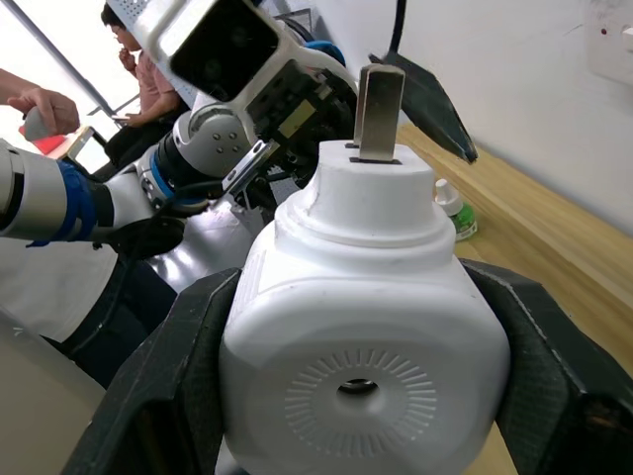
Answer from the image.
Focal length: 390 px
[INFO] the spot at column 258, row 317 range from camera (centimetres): 6.6
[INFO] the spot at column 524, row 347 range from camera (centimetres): 7.0
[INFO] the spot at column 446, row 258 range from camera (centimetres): 7.6
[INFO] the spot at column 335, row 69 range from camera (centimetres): 19.2
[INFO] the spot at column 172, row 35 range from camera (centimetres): 14.3
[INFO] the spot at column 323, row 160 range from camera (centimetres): 7.6
